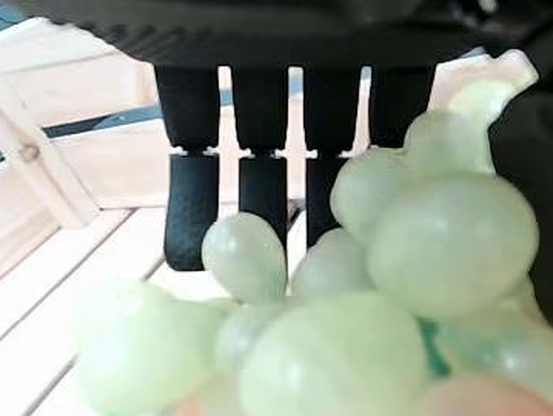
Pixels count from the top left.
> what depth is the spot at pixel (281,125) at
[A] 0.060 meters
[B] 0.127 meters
B
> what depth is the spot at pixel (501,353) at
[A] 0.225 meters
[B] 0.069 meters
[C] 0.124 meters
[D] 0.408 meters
B
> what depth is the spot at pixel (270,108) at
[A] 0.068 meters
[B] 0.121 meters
B
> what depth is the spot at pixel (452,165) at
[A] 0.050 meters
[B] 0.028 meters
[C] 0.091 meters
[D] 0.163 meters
C
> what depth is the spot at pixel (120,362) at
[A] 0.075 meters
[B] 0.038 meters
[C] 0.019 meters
A
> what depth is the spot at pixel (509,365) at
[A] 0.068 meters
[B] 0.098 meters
A
